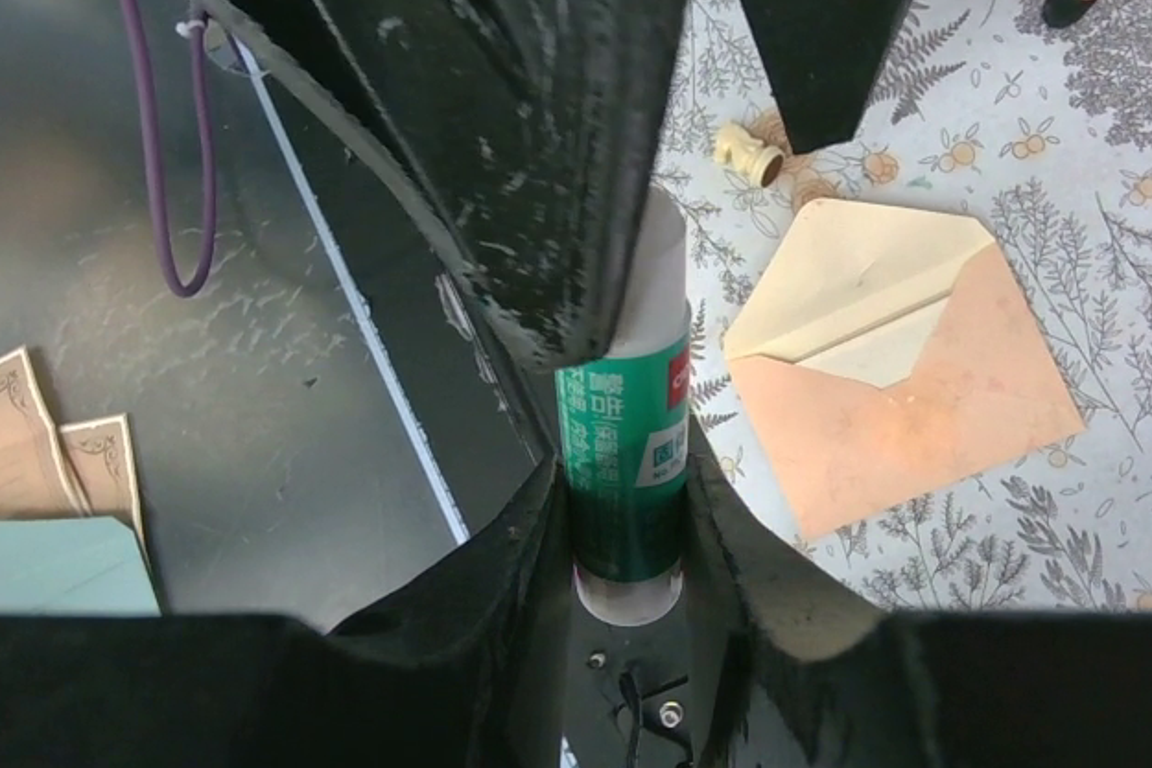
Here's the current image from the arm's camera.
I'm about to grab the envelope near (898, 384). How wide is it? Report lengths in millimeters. 163 mm
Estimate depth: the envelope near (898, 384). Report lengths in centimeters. 44 cm
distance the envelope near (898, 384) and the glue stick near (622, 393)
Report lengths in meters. 0.37 m
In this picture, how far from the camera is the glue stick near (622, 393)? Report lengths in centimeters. 11 cm
